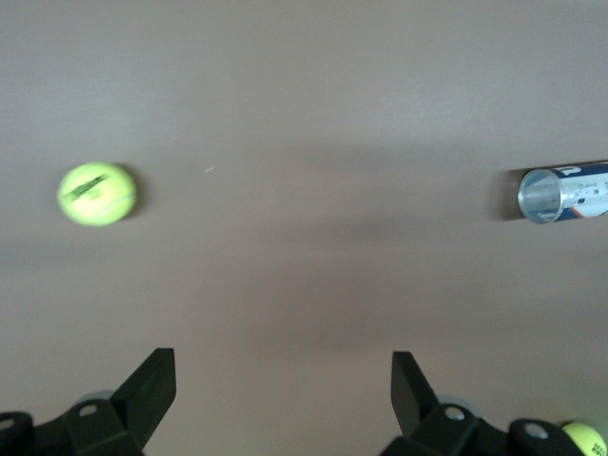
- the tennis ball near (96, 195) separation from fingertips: 32.2 cm
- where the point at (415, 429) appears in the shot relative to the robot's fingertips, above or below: below
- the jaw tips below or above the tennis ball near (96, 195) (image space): below
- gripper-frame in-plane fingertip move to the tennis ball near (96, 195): left 21.2 cm, up 8.1 cm
